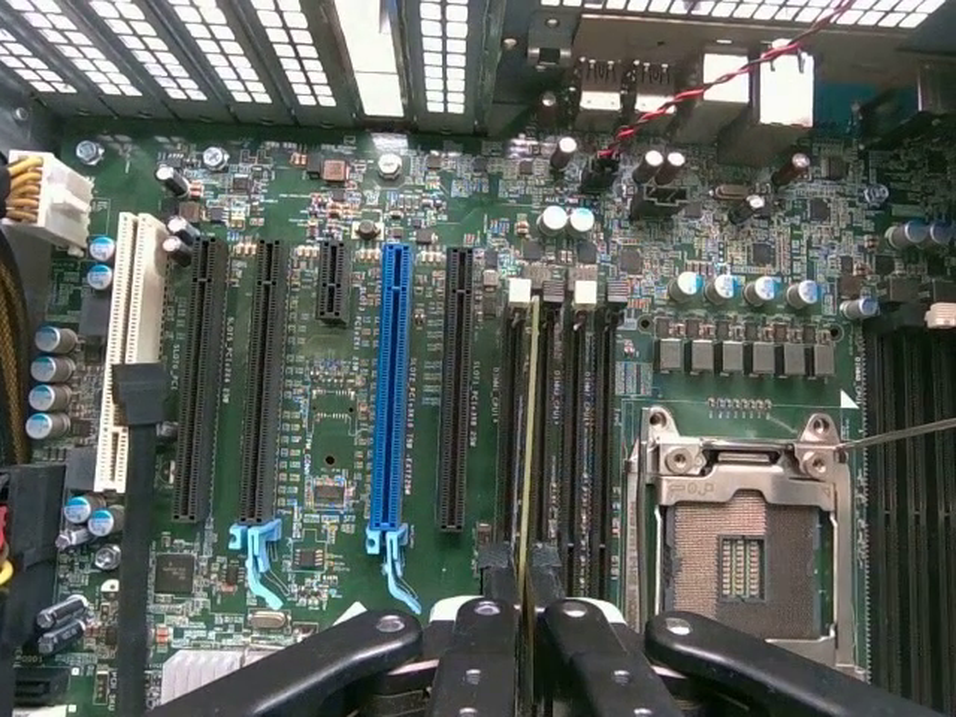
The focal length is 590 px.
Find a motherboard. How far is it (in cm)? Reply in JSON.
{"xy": [439, 350], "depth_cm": 19.6}
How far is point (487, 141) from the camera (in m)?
0.20
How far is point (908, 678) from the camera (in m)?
0.19
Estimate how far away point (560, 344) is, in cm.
19.5
